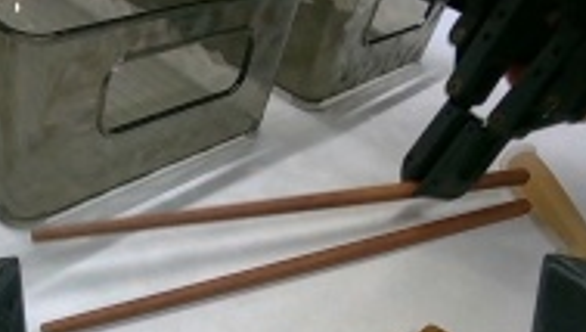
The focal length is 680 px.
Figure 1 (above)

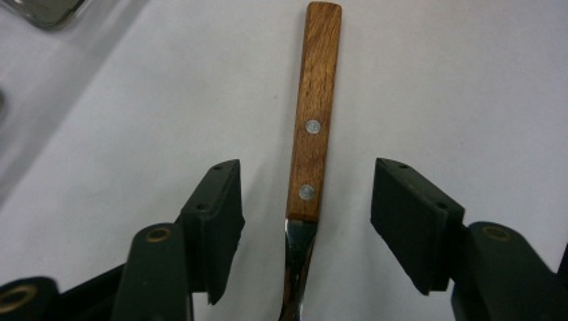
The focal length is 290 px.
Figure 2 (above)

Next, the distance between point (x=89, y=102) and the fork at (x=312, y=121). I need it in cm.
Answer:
The distance is about 9.8 centimetres.
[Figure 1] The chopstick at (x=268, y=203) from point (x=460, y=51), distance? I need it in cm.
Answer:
Straight line: 10.8 centimetres.
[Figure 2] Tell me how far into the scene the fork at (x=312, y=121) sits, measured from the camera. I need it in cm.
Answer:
It's 11.9 centimetres away.
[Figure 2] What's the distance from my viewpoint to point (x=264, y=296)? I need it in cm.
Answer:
Looks like 11.6 centimetres.
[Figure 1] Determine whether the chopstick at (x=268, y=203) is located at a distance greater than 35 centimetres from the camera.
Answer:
No
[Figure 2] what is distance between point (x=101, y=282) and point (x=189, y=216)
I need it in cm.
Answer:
Around 2.2 centimetres, point to point.
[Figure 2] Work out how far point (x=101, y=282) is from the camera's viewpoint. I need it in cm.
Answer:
6.0 centimetres.
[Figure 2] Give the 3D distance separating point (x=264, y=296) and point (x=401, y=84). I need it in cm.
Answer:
Roughly 11.1 centimetres in a straight line.
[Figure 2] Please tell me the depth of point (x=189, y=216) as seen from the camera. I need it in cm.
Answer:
Looks like 6.7 centimetres.
